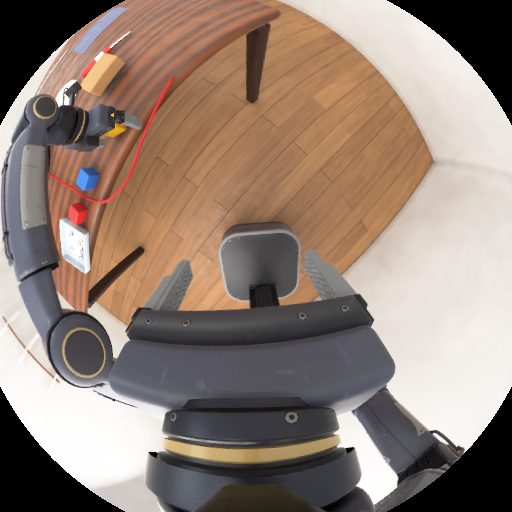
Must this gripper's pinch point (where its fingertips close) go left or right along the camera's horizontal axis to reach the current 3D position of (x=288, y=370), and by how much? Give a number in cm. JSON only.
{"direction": "right", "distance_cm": 1.9}

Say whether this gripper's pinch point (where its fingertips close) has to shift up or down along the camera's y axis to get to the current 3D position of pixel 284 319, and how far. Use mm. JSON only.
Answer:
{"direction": "down", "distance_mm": 19}

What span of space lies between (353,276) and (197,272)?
1.255 meters

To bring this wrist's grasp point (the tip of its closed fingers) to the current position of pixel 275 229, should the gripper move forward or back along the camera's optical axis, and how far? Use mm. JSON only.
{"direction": "forward", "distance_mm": 766}

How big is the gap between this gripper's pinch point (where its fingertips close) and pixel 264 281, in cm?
90.6

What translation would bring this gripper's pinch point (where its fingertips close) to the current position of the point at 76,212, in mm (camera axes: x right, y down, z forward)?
(-508, -133, 129)

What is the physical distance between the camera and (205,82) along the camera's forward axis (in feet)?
2.272

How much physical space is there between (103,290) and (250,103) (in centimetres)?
142.6

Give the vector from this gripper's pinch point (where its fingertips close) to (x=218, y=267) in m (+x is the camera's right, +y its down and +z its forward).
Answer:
(-0.274, 0.079, 1.120)

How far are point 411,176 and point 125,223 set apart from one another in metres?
2.473

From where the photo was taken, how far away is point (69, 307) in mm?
1058

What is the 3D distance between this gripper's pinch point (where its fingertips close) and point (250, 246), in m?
0.791

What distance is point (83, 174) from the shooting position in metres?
0.254

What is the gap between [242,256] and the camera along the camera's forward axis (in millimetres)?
975

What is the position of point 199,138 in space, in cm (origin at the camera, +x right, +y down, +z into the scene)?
(-35.8, -74.5, 88.2)

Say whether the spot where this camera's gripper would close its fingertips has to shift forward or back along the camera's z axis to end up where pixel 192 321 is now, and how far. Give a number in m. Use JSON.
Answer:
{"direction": "back", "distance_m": 0.095}

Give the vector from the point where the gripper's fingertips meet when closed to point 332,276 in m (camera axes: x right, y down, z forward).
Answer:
(0.063, 0.007, -0.049)

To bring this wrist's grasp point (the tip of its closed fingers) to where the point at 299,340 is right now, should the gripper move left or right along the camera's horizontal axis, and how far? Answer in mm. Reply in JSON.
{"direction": "right", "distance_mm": 25}

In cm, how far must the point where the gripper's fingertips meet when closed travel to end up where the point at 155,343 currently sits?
11.5

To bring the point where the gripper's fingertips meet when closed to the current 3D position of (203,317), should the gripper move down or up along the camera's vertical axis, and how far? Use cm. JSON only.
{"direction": "down", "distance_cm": 2.0}
